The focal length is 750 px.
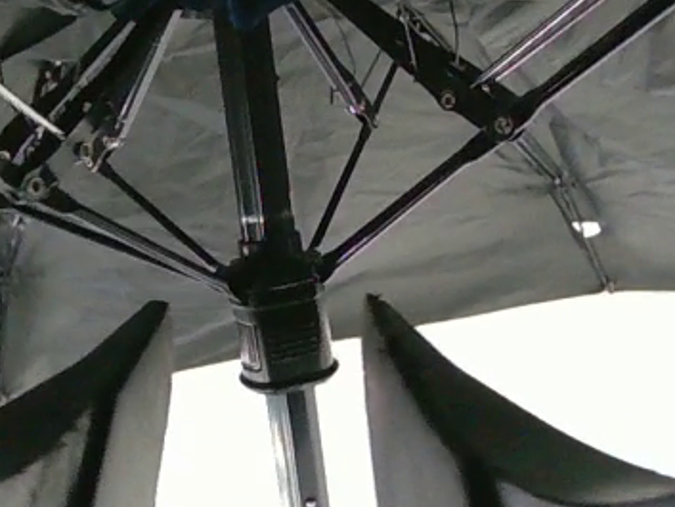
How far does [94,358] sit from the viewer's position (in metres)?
0.109

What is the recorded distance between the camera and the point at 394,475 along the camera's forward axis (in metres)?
0.111

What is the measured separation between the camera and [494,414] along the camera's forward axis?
0.093 metres

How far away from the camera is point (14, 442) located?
0.078m

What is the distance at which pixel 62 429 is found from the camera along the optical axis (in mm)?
82

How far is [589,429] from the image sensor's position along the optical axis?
57.1 cm

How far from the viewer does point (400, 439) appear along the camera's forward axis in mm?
108

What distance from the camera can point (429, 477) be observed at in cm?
9.0

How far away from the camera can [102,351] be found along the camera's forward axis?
0.113m
